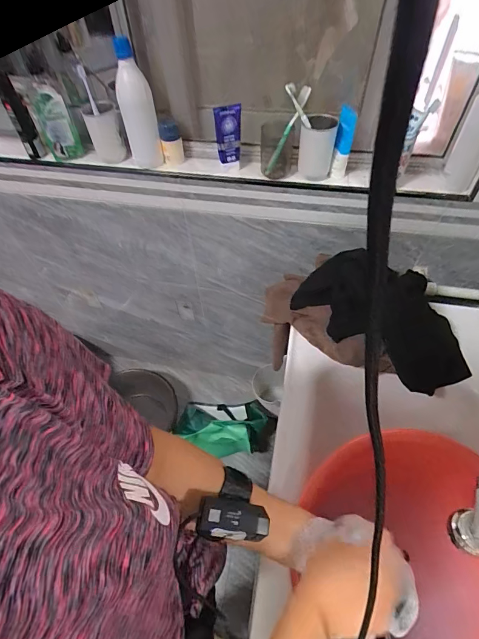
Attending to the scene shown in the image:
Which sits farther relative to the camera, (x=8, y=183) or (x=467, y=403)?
(x=8, y=183)

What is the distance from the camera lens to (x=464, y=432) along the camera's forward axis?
0.66 meters

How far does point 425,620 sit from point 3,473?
2.144ft

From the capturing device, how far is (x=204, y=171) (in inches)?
38.01

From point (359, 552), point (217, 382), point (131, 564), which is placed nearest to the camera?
point (131, 564)

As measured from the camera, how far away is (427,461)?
586 millimetres

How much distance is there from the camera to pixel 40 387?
0.740 ft

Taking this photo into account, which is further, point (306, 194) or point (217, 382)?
point (217, 382)

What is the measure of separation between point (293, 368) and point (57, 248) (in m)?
0.94

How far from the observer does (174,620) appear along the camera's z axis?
1.134 feet

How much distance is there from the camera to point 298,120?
2.820 ft

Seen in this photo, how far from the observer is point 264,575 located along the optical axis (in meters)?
0.55

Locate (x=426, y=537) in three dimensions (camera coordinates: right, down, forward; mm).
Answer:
(307, 358, 592)

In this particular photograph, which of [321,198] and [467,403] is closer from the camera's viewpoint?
[467,403]

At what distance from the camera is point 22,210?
1.11m

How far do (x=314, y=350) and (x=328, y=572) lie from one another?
1.481 feet

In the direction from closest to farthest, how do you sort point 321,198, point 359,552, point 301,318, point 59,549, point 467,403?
1. point 59,549
2. point 359,552
3. point 467,403
4. point 301,318
5. point 321,198

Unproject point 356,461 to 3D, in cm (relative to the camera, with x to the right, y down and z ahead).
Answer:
(18.3, 22.2, 56.6)

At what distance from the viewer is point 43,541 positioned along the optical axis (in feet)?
0.70

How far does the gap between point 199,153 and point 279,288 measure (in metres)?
0.46

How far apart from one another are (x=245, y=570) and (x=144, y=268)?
1.11m

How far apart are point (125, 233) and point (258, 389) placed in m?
0.93

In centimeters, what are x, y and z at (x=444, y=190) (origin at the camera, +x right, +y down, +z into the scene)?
(48.0, -30.4, 84.6)
